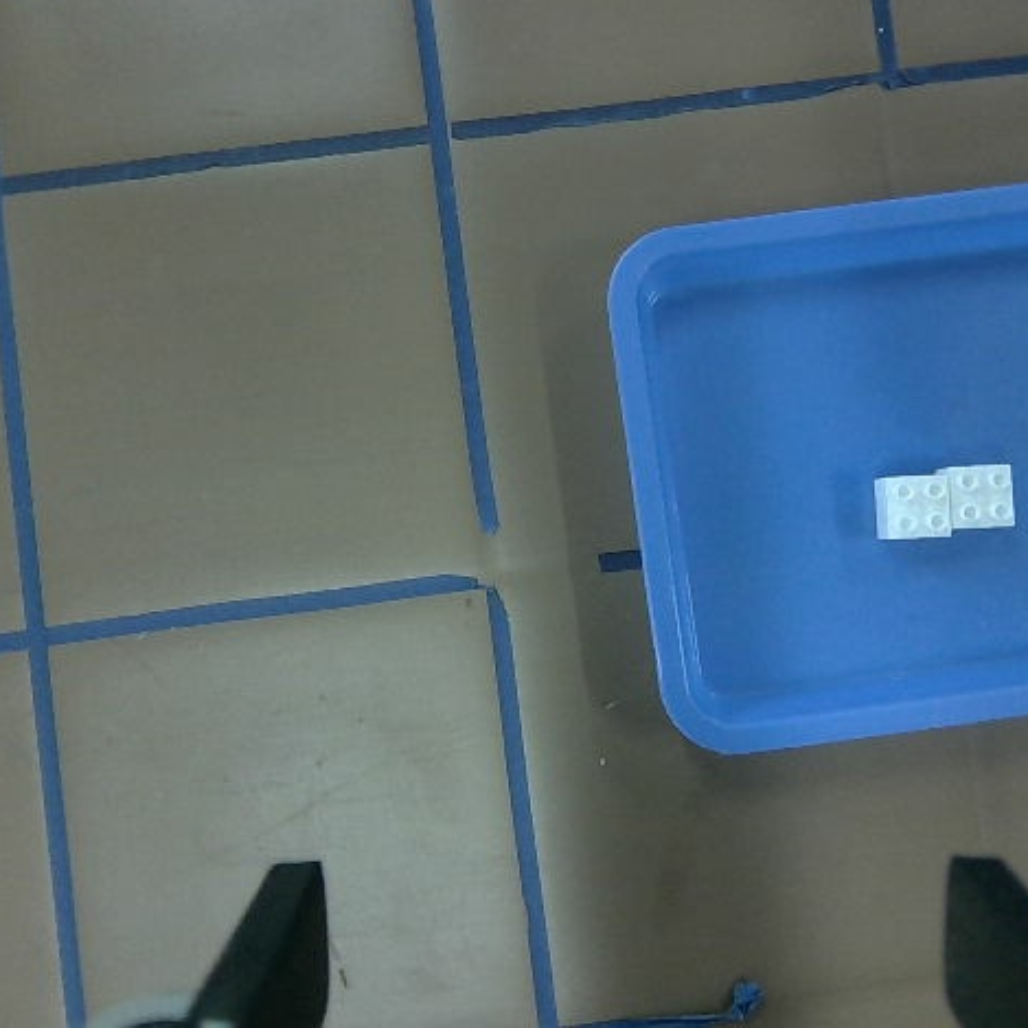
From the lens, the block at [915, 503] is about 517 mm away.
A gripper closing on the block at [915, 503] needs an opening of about 36 mm.
